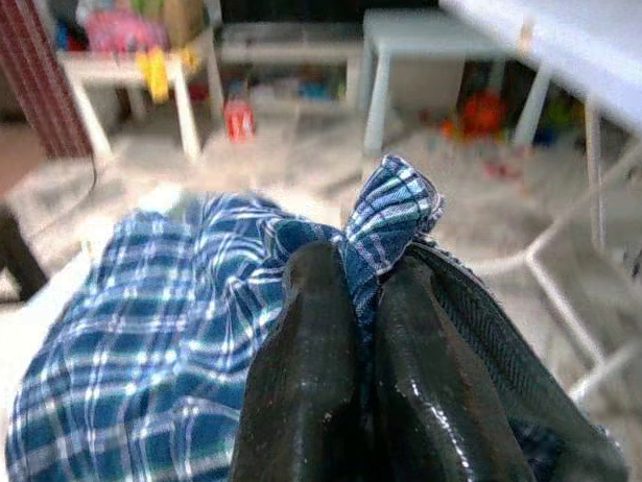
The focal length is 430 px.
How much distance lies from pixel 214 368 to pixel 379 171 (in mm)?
84

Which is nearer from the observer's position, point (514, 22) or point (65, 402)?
point (65, 402)

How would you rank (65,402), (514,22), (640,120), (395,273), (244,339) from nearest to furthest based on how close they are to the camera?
(395,273) → (244,339) → (65,402) → (640,120) → (514,22)

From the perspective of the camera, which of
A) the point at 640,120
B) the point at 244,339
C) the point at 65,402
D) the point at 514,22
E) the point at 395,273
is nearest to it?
the point at 395,273

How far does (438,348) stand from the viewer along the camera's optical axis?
61 millimetres

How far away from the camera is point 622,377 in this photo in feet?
3.147

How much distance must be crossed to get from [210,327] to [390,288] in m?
0.092

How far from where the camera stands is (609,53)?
0.486m

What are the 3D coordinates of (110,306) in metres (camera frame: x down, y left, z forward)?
(0.031, 0.100, 0.202)

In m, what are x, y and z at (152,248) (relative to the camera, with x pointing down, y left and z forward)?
(0.005, 0.095, 0.241)

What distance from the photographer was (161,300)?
0.203 m

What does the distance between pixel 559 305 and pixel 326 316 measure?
1071 mm

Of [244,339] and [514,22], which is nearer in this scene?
[244,339]

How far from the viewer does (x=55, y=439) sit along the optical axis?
6.44 inches

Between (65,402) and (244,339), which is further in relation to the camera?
(65,402)

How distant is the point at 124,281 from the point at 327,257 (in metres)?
0.180

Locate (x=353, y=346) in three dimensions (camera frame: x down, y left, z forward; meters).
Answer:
(0.016, -0.005, 0.064)

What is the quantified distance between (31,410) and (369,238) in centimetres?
17.3

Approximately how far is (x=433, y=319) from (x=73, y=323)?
0.633 feet

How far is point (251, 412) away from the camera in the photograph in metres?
0.060

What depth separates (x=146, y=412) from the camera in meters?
0.146

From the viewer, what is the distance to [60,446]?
162 mm

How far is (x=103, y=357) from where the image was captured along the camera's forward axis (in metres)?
0.178
